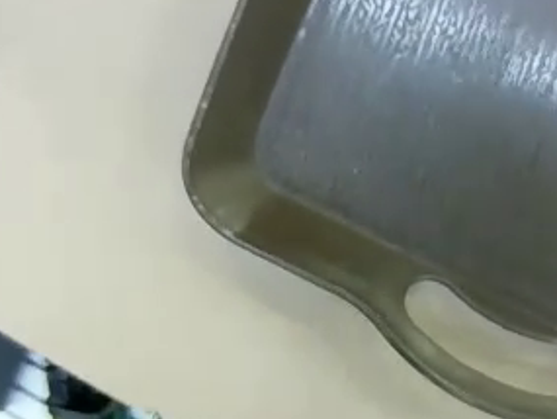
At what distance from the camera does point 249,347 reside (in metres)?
0.316

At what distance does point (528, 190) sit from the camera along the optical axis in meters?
0.263

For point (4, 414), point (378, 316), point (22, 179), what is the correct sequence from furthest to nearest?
point (4, 414), point (22, 179), point (378, 316)

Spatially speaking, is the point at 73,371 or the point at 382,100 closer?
the point at 382,100

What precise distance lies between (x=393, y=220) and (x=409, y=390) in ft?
0.257

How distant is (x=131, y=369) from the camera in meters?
0.337

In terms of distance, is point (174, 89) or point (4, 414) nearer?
point (174, 89)

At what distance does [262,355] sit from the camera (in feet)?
1.035

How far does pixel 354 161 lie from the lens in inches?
10.98

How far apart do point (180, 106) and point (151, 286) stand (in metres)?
0.084

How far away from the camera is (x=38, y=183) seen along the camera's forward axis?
0.327 metres

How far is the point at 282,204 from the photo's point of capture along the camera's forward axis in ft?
0.944

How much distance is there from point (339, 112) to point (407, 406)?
132mm

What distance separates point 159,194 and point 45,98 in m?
0.071

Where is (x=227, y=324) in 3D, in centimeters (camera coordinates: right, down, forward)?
(-2.3, 5.1, 31.6)

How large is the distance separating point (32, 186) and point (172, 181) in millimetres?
76

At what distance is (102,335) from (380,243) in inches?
5.74

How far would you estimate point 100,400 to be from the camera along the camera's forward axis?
49.8cm

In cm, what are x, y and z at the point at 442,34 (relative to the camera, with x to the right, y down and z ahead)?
(6.1, -6.7, 25.8)

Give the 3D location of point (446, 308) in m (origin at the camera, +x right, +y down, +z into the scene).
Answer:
(0.069, 0.040, 0.283)

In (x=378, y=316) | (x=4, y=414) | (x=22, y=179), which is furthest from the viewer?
(x=4, y=414)

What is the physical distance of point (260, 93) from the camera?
0.278m

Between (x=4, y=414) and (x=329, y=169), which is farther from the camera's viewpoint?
(x=4, y=414)
